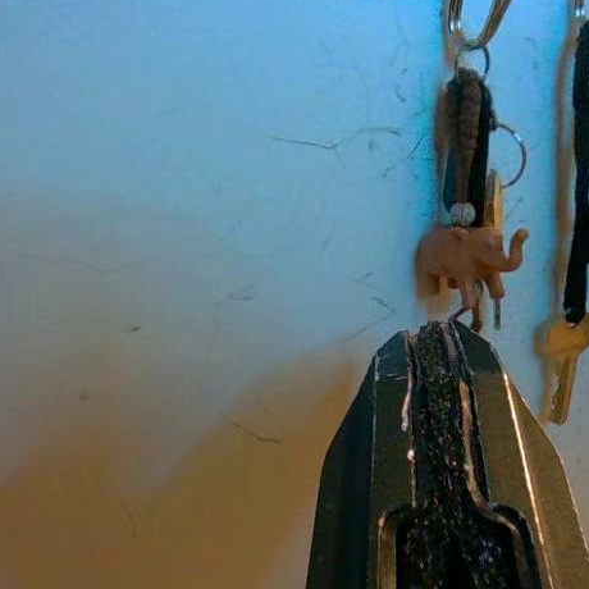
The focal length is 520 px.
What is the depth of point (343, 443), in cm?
7.5
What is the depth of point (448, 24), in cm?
12.6
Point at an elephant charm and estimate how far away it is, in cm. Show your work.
Pixel: (466, 256)
Edges: (416, 260), (500, 280)
Size in pixels = sqrt((500 - 416)^2 + (280 - 260)^2) = 86 px
Real size ≈ 2.3 cm
Depth = focal length * real size / size in pixels = 520 * 2.3 / 86 = 13.9 cm
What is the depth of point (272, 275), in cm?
12.0
